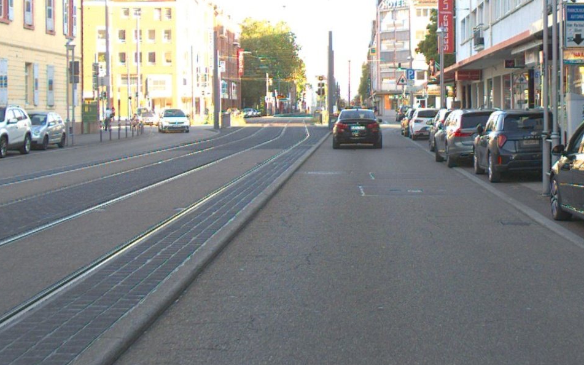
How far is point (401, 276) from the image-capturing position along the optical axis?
9.20 meters

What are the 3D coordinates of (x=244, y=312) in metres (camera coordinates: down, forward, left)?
(0.95, 7.82, 0.36)

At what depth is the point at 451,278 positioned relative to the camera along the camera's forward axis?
907 centimetres

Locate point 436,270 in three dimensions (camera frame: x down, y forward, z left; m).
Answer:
(0.80, 9.44, -1.37)

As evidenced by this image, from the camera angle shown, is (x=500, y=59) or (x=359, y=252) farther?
(x=500, y=59)

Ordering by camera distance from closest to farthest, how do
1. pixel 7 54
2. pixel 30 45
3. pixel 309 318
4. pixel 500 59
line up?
1. pixel 309 318
2. pixel 500 59
3. pixel 7 54
4. pixel 30 45

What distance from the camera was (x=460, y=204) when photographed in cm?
1616

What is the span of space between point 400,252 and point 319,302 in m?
2.89

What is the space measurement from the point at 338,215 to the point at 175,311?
22.6ft

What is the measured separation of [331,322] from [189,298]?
1459 mm

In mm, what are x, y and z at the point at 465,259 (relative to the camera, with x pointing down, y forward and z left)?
(763, 10237, -1795)

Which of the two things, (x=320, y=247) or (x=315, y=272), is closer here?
(x=315, y=272)

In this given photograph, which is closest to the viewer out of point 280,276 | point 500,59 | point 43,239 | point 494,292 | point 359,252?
point 494,292

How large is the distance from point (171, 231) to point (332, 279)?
3547 mm

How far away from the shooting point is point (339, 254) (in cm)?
1074

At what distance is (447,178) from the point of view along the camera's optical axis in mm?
21944

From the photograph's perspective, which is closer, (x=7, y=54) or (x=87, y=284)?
(x=87, y=284)

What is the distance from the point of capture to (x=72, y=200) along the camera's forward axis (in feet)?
54.8

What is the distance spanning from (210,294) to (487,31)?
43925 mm

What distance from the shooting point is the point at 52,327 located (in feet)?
22.6

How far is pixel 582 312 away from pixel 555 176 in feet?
21.5

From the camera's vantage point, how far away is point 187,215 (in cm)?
1397

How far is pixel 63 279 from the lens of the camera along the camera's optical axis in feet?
28.8
